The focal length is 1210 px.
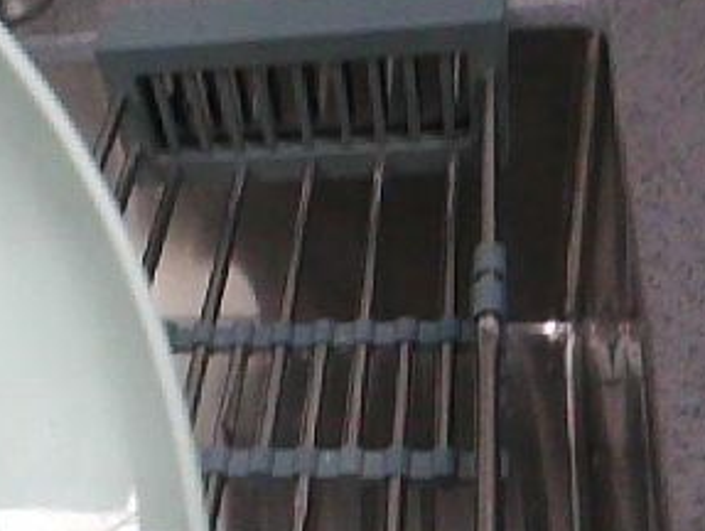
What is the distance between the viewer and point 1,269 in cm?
14.8

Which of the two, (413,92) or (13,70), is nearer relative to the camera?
(13,70)

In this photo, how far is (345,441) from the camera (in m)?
0.42

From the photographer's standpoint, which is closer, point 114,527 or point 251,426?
point 114,527

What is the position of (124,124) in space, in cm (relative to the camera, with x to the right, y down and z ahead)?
(-11.4, -7.1, 60.0)

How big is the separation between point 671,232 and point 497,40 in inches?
6.43

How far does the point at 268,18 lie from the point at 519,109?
0.13 metres

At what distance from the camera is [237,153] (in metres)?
0.60

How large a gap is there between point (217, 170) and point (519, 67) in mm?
150

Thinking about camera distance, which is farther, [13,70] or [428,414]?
[428,414]

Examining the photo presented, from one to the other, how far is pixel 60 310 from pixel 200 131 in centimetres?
46.3

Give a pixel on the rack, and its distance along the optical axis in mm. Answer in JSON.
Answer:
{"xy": [357, 360], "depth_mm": 445}

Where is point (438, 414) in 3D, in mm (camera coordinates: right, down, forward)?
(30, 52, 423)

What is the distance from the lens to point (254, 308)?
502 mm

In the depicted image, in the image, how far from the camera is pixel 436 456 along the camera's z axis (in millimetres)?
409

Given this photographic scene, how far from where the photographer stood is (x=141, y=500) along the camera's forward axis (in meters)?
0.14

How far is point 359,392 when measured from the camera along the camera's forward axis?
17.29 inches

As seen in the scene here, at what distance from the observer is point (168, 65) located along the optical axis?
0.58m
